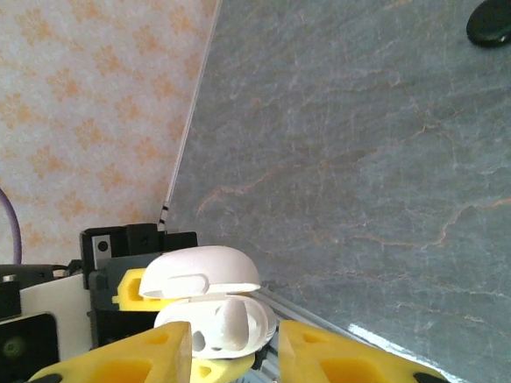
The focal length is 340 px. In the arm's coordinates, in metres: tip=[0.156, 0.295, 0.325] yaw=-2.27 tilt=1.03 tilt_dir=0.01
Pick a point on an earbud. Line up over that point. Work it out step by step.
Earbud: at (235, 320)
Where the gripper would land: (496, 309)
Gap right in the image ~ -0.019 m
Gap up in the image ~ 0.002 m
Image right, in the arm's axes = (cos(yaw), sin(yaw)) = (cos(-2.27), sin(-2.27)) = (-0.644, -0.765)
Image up, in the arm's axes = (-sin(yaw), cos(yaw)) = (0.765, -0.644)
Move = gap right * image right + gap up * image up = -0.019 * (-0.644, -0.765) + 0.002 * (0.765, -0.644) = (0.014, 0.013) m
New position = tip + move = (0.156, 0.295) + (0.014, 0.013) = (0.170, 0.308) m
Distance to move = sqrt(0.014**2 + 0.013**2) = 0.019 m
Lined up before moving (within 0.02 m)? 0.019 < 0.02, so yes
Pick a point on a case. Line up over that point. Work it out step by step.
Case: at (213, 302)
Where the gripper would land: (496, 309)
Gap right in the image ~ -0.024 m
Gap up in the image ~ 0.008 m
Image right, in the arm's axes = (cos(yaw), sin(yaw)) = (cos(-2.27), sin(-2.27)) = (-0.644, -0.765)
Image up, in the arm's axes = (-sin(yaw), cos(yaw)) = (0.765, -0.644)
Move = gap right * image right + gap up * image up = -0.024 * (-0.644, -0.765) + 0.008 * (0.765, -0.644) = (0.022, 0.013) m
New position = tip + move = (0.156, 0.295) + (0.022, 0.013) = (0.178, 0.308) m
Distance to move = sqrt(0.022**2 + 0.013**2) = 0.026 m
Lined up before moving (within 0.02 m)? 0.026 >= 0.02, so no
